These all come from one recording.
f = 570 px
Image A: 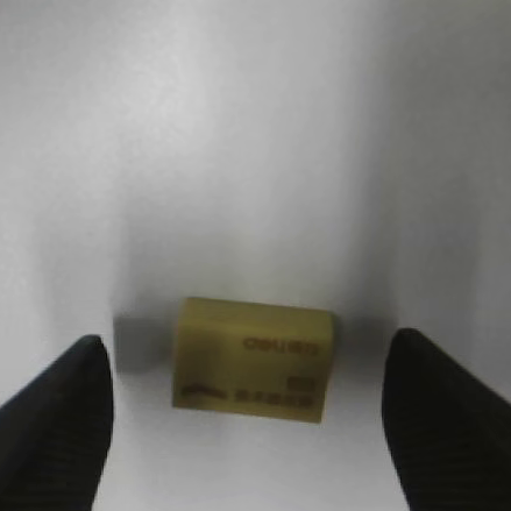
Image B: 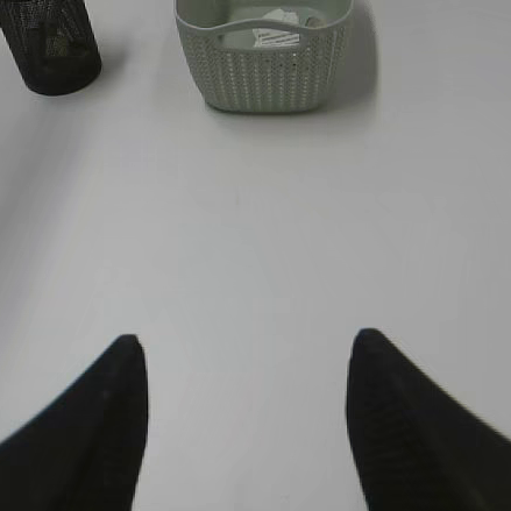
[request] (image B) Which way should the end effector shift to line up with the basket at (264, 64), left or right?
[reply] The answer is right.
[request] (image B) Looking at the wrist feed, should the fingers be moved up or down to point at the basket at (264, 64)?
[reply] Go up.
